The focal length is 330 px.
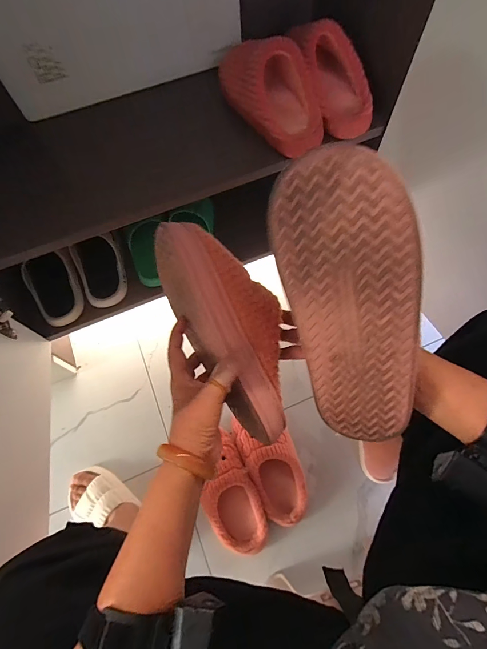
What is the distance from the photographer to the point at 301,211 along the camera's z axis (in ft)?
0.83

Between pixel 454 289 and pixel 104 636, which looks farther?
pixel 454 289

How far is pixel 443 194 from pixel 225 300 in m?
0.45

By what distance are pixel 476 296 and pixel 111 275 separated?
68.2cm

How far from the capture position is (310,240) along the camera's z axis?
26.1 cm

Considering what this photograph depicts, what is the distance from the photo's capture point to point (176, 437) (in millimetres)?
304

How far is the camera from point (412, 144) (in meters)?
0.56

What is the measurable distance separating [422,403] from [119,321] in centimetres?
71.9

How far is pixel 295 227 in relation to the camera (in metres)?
0.26

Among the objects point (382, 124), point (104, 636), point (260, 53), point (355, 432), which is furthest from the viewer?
point (382, 124)

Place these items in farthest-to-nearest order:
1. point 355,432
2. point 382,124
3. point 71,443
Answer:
point 71,443 > point 382,124 > point 355,432

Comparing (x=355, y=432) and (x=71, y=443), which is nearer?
(x=355, y=432)

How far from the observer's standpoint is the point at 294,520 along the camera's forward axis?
623 mm

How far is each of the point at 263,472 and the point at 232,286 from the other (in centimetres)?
45.0

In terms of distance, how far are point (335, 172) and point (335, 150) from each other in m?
0.02

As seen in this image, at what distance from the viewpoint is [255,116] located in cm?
52.6

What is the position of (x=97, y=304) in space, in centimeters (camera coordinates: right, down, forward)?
(-30.3, -4.1, 67.7)

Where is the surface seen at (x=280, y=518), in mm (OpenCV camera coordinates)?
(71, 370, 623)

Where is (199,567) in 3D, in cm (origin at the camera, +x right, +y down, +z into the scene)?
(-8.3, 46.2, 62.1)

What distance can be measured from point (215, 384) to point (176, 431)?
0.06m

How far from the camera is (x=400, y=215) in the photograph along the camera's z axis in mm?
228

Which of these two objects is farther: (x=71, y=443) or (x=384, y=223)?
(x=71, y=443)

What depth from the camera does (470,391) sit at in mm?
291
